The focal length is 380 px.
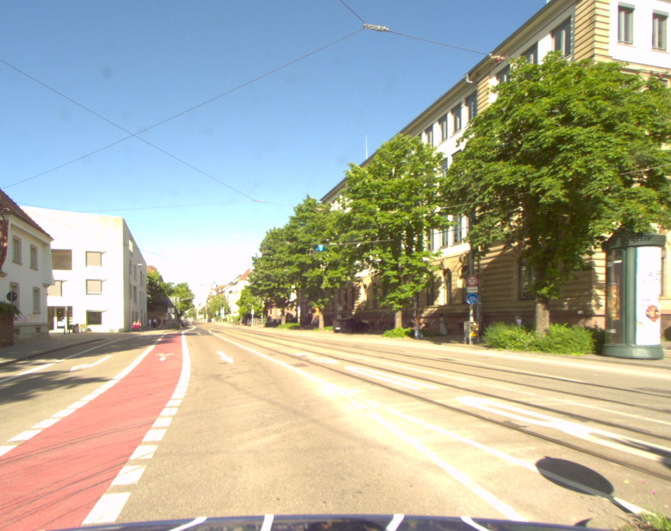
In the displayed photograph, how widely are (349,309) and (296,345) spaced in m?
29.1

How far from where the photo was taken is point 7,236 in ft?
66.5

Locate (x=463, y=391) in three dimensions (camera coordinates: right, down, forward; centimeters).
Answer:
(273, 281, 873)

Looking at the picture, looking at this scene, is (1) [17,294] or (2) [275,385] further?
(1) [17,294]

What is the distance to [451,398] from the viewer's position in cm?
802

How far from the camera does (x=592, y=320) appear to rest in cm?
2249

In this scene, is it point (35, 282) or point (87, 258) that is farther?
point (87, 258)

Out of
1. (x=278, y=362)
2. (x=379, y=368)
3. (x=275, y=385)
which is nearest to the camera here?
(x=275, y=385)

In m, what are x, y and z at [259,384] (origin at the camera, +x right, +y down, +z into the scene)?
(-1.95, 3.02, 9.26)

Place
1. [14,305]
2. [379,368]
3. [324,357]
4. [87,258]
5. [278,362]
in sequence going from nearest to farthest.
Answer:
[379,368]
[278,362]
[324,357]
[14,305]
[87,258]

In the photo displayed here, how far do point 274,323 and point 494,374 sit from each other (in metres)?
58.9

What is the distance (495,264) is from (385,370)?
1936 cm

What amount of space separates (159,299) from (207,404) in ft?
242

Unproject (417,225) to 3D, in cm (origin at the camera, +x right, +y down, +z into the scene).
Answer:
(505, -242, 2711)

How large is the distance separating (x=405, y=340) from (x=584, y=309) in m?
9.51

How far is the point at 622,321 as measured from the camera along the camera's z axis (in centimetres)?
1571

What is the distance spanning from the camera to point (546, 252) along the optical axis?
62.3 feet

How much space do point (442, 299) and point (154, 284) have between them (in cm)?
6048

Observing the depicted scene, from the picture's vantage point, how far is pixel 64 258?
40356mm

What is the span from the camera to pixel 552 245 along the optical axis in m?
17.6

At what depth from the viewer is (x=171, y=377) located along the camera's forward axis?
1027cm

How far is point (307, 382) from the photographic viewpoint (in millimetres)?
9604

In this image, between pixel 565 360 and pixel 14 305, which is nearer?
pixel 565 360
